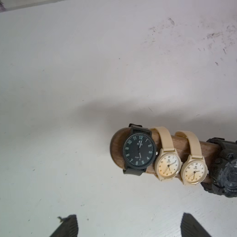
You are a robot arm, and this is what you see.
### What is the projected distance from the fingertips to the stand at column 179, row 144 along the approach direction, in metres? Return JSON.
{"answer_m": 0.103}

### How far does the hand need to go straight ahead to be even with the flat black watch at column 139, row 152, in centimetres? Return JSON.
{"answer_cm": 8.8}

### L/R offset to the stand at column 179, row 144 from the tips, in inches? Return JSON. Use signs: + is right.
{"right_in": 2.4}

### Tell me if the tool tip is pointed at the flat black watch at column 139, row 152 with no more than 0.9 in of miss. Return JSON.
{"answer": true}

